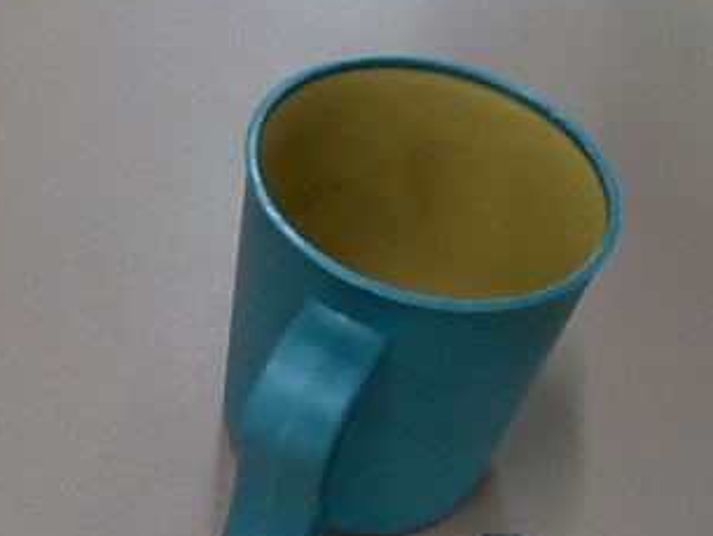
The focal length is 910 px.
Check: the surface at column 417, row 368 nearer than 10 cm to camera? no
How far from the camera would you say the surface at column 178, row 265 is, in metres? 0.288 m
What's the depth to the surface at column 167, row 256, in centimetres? 28.9 cm
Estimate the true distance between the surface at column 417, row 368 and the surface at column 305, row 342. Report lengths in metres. 0.024 m
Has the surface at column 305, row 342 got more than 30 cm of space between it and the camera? no
